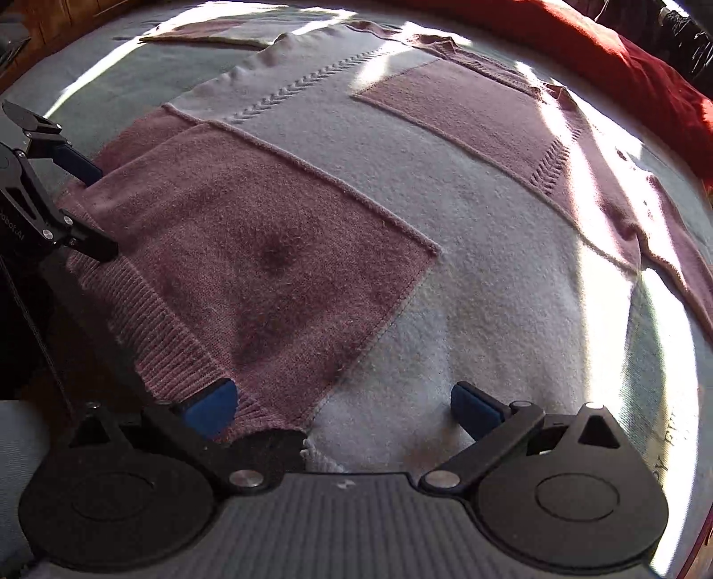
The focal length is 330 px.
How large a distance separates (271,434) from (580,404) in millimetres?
171

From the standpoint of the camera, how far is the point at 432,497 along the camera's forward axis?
5.2 centimetres

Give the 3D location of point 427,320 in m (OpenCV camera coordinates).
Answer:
(0.042, 0.007, 0.166)

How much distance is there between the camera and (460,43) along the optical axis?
1.287 feet

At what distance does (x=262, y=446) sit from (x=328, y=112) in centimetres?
24.5

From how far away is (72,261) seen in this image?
17.6 cm

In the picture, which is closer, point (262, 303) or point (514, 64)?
point (262, 303)

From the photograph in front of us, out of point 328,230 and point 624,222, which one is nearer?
point 328,230

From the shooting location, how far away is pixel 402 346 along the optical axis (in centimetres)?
16.0

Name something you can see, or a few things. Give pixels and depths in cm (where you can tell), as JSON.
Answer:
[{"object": "ribbed hem", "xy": [147, 329], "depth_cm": 16.1}, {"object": "red cloth", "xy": [601, 58]}]

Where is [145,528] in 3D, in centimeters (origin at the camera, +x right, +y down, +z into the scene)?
(-3.3, 3.6, 3.8)

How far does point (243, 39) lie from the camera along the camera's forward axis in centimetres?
33.1

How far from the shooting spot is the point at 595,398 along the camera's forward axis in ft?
0.50

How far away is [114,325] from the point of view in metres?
0.16

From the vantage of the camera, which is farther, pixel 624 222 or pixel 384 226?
pixel 624 222

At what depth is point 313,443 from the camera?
142mm

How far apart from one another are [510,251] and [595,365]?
0.09 m

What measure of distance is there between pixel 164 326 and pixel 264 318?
0.06 metres
